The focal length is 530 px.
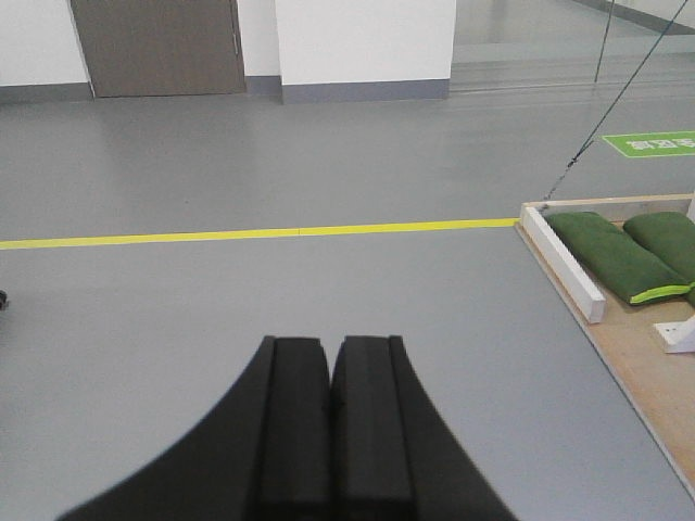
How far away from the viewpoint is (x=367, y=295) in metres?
1.559

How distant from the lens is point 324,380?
0.120m

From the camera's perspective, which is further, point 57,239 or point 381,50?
point 381,50

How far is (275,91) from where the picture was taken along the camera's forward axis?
10.755 ft

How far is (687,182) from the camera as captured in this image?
6.945 feet

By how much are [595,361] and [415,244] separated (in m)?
0.658

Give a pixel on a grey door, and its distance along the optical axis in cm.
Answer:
(158, 43), 314.0 cm

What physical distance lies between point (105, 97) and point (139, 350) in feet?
7.770

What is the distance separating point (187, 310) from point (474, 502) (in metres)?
1.521

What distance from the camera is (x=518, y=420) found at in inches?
46.02

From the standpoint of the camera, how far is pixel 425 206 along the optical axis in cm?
200.7

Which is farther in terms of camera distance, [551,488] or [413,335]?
[413,335]

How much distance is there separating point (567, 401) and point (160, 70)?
287.8 centimetres

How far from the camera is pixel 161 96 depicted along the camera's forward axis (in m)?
3.294

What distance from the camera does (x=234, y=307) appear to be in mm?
1538

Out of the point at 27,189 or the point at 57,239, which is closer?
the point at 57,239

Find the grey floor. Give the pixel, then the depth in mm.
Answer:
[217, 293], 1598 mm

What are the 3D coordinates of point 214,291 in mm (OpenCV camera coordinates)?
(-355, 165, 1604)

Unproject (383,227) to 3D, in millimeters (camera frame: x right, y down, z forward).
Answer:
(176, -31, 1885)
